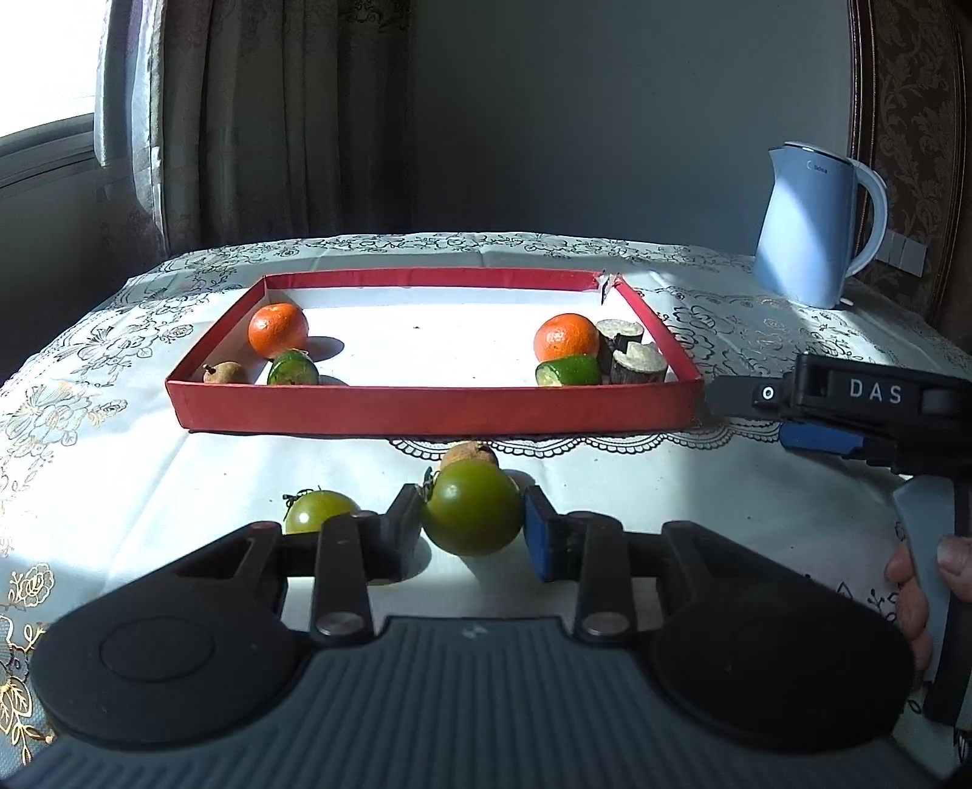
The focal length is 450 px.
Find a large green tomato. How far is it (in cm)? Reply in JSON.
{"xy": [474, 508], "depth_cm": 13.0}
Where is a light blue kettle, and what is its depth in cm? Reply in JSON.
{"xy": [805, 250], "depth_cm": 48.9}
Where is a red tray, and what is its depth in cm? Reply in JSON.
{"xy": [443, 412], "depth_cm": 23.2}
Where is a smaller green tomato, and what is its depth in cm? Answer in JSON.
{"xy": [311, 508], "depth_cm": 15.4}
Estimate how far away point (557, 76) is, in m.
1.09
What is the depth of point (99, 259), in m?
0.58
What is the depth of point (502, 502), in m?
0.13
